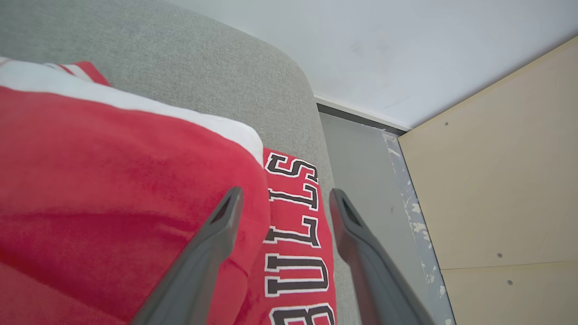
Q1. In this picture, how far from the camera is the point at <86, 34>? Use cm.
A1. 18.1 centimetres

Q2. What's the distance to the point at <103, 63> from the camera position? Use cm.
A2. 17.8 centimetres

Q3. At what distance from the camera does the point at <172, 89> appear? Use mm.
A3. 201 millimetres

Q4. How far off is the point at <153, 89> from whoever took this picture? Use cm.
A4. 19.1 centimetres

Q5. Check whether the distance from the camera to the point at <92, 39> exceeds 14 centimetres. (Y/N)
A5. Y

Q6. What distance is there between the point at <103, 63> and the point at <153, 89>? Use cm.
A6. 4.3 centimetres

